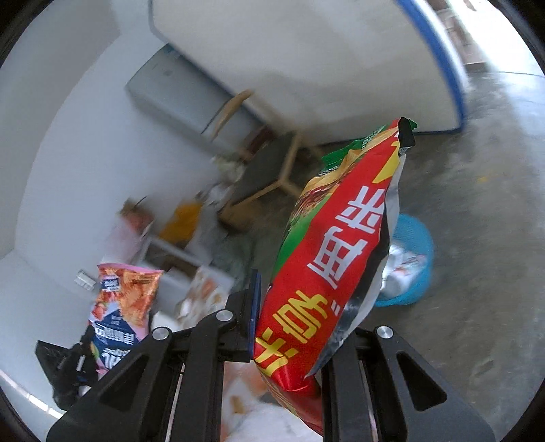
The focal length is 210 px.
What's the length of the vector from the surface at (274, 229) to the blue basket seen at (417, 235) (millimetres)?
1059 mm

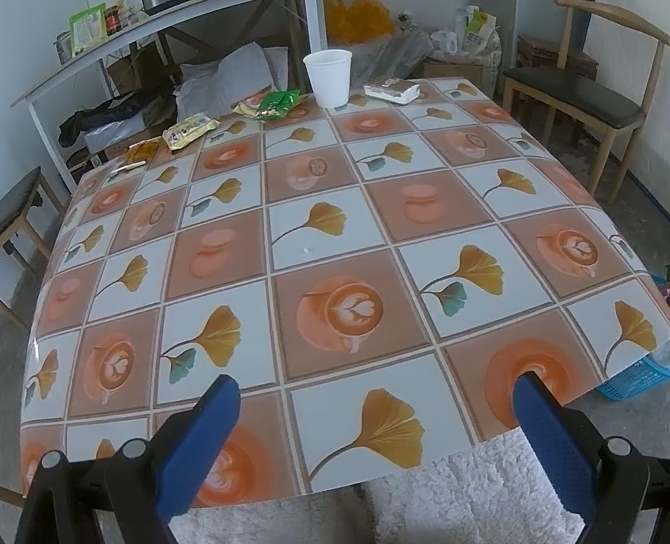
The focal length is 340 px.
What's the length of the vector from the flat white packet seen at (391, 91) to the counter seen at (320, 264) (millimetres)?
348 mm

